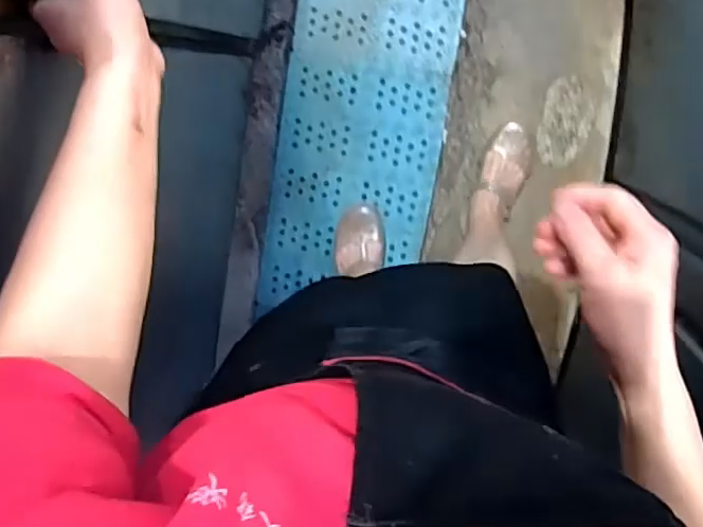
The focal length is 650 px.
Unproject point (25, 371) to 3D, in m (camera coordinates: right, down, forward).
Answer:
(-0.137, 0.046, 0.250)

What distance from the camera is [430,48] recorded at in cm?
111.0

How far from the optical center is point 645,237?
13.95 inches

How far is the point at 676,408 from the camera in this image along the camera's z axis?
338 millimetres

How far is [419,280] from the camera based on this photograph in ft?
2.400

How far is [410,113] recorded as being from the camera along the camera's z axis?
1159mm

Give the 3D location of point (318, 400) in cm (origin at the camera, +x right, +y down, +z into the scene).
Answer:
(-1.2, 5.4, 25.2)

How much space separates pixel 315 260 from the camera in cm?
124.2

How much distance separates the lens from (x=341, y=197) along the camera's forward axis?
121.0 cm

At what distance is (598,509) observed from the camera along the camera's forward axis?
0.235 meters

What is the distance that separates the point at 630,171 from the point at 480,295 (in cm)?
36.3

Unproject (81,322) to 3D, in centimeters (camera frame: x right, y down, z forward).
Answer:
(-13.7, 3.1, 31.3)

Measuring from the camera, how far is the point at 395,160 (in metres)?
1.188
